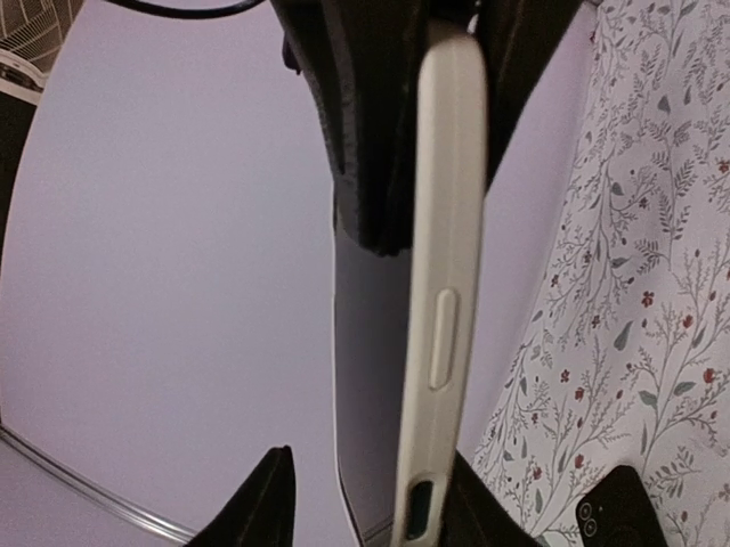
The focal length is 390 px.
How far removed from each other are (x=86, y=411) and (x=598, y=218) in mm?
889

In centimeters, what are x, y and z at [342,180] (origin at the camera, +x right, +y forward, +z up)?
(-0.3, 7.0, 1.6)

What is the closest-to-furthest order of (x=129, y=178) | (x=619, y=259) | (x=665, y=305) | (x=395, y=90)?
(x=395, y=90) → (x=665, y=305) → (x=619, y=259) → (x=129, y=178)

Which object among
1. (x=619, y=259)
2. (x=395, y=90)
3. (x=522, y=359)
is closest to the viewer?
(x=395, y=90)

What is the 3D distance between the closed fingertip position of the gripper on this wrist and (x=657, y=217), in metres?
0.374

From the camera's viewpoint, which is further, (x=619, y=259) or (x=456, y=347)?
(x=619, y=259)

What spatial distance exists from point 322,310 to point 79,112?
56.7 cm

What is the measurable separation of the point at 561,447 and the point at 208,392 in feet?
1.675

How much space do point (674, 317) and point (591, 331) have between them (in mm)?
124

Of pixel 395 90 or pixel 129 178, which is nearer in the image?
pixel 395 90

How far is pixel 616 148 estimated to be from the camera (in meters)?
0.401

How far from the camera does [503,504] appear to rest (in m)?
0.409

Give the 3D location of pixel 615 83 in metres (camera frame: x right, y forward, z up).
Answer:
(0.352, 0.419, 0.256)

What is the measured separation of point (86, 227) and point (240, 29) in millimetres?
419

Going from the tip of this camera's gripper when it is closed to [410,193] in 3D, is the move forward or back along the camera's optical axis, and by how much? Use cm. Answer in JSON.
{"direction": "back", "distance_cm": 2.8}

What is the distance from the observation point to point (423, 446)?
6.5 cm

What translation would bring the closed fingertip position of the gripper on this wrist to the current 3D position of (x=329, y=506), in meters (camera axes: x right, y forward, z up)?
(-0.056, 0.493, -0.361)

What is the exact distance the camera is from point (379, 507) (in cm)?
8.0

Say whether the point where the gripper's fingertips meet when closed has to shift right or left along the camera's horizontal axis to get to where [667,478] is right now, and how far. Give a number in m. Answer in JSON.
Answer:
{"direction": "right", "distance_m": 0.230}

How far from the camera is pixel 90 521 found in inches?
19.98

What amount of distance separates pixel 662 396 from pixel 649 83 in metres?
0.353

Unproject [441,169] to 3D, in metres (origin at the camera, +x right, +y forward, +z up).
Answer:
(0.012, 0.055, 0.015)

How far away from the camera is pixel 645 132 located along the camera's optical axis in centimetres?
34.4

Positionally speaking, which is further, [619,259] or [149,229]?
[149,229]

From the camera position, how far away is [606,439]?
28.9 cm

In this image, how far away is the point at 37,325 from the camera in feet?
1.838

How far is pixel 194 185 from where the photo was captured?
546 millimetres
